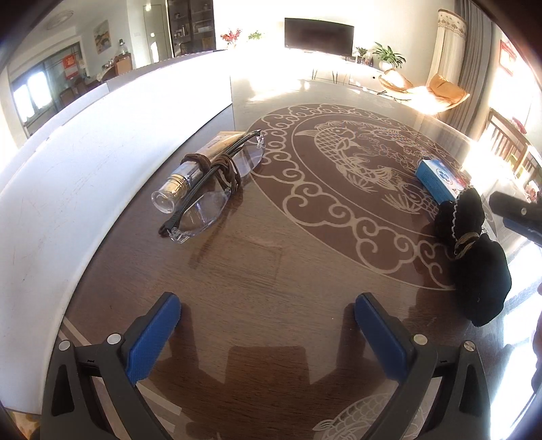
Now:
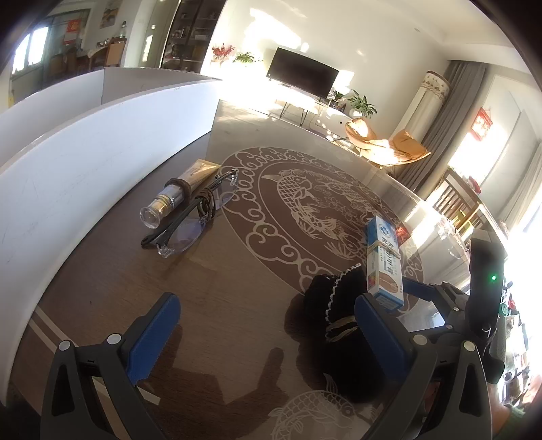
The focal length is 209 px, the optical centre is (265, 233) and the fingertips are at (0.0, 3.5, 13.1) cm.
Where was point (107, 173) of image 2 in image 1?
[115, 169]
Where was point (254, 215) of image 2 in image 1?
[290, 176]
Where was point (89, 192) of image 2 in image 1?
[97, 192]
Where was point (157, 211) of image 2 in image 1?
[169, 193]
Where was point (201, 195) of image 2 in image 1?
[216, 163]
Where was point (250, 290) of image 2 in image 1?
[292, 267]
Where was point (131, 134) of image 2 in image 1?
[131, 124]
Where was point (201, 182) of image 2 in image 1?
[223, 153]
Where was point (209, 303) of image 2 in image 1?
[239, 291]
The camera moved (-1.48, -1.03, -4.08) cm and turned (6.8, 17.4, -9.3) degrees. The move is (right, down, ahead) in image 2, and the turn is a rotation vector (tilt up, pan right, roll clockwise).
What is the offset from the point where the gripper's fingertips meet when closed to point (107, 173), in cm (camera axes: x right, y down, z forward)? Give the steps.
Match in image 1: (115, 169)
Lens distortion: noticeable, but triangulation still works here
Without the rotation = (115, 169) rotated by (-6.8, -17.4, 9.3) degrees = (15, 144)
Disparity in x = 15 - 107 = -92 px
Pixels from centre = 15 - 265 = -250 px
Depth = (focal length * move right - pixels from centre * move ahead) / disparity = (209 * (-1.48) - (-250) * (-4.08)) / (-92) = (-309.32 - 1020) / (-92) = -1329.32 / (-92) = 14.4 cm
Right of the camera: about -14.3 cm
Down from the camera: about -5.5 cm
Offset = (right, down, depth) - fingertips = (-14.3, -5.5, 14.4) - (0.0, 3.5, 13.1) = (-14.3, -9.0, 1.3) cm
Between the fingers? no
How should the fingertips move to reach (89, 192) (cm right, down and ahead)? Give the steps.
Match in image 1: (97, 192)
Lens distortion: noticeable, but triangulation still works here
Without the rotation = (97, 192) rotated by (-6.8, -17.4, 9.3) degrees = (-26, 165)
Disparity in x = -26 - 89 = -115 px
Pixels from centre = -26 - 265 = -291 px
Depth = (focal length * move right - pixels from centre * move ahead) / disparity = (209 * (-1.48) - (-291) * (-4.08)) / (-115) = (-309.32 - 1187.28) / (-115) = -1496.6 / (-115) = 13.0 cm
Right of the camera: about -15.3 cm
Down from the camera: about -3.6 cm
Offset = (right, down, depth) - fingertips = (-15.3, -3.6, 13.0) - (0.0, 3.5, 13.1) = (-15.3, -7.1, -0.1) cm
Between the fingers? no
